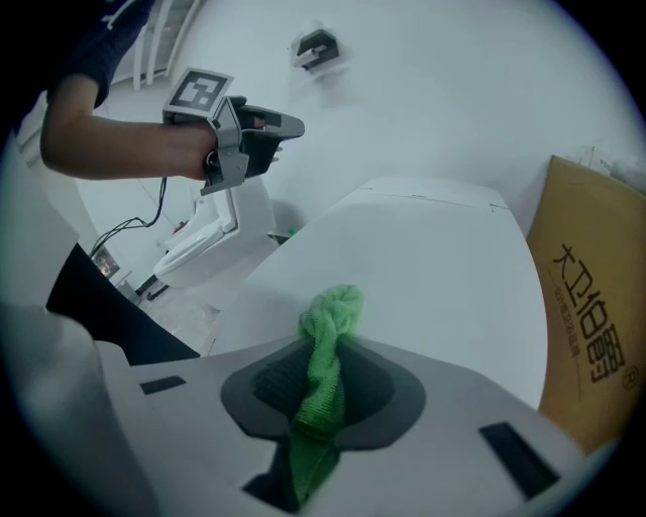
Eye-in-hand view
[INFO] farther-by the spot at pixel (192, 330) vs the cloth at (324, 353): 28.4 inches
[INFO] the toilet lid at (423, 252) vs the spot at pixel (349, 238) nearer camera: the toilet lid at (423, 252)
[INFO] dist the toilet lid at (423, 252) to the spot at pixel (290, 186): 37.9 inches
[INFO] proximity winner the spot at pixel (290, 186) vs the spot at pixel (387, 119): the spot at pixel (387, 119)
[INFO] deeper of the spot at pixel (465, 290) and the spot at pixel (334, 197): the spot at pixel (334, 197)
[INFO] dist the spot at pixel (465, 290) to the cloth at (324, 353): 6.2 inches
